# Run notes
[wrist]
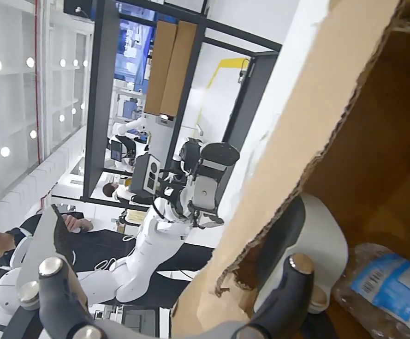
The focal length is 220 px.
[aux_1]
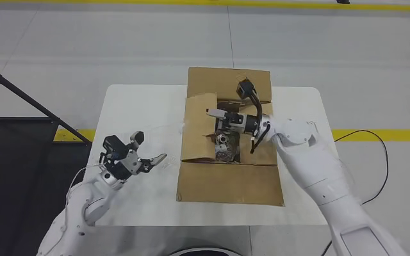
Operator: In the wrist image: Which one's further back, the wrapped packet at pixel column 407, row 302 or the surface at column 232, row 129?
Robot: The surface at column 232, row 129
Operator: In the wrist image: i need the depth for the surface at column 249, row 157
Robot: 576 millimetres
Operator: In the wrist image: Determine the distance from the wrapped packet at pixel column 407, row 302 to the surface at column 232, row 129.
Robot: 1038 millimetres
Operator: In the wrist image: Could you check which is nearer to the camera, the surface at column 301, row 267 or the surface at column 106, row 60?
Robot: The surface at column 301, row 267
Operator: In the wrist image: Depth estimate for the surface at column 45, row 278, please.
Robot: 69 millimetres
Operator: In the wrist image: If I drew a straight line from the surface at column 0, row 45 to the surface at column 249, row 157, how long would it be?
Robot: 5394 millimetres
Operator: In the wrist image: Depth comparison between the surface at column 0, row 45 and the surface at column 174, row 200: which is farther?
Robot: The surface at column 0, row 45
